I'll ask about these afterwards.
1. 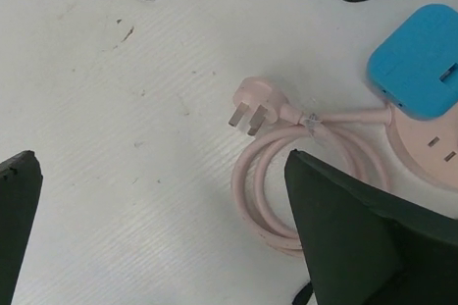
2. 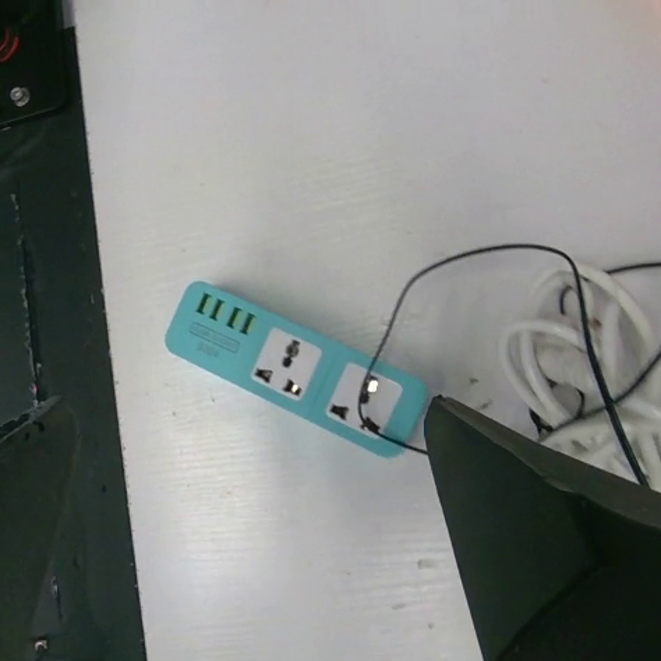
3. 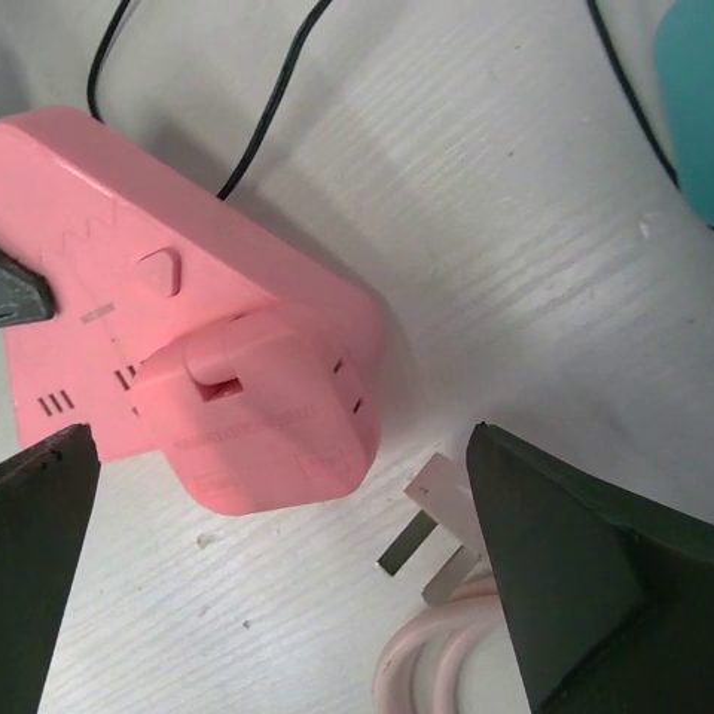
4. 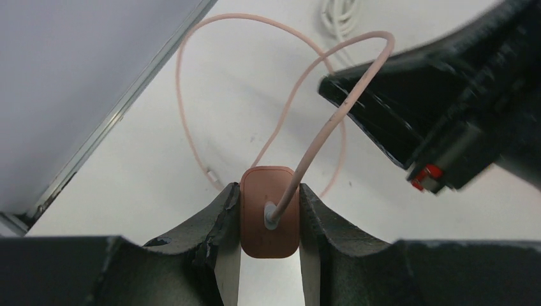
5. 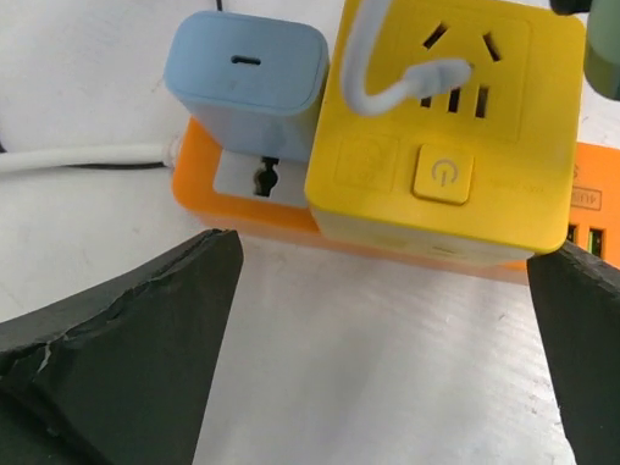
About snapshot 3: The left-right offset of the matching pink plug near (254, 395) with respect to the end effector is 0.8 cm left.
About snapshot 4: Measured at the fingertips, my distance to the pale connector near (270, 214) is 2.4 cm.
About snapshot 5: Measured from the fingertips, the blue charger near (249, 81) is 5.6 cm away.
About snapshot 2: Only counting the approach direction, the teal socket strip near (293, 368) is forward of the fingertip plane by 13.0 cm.
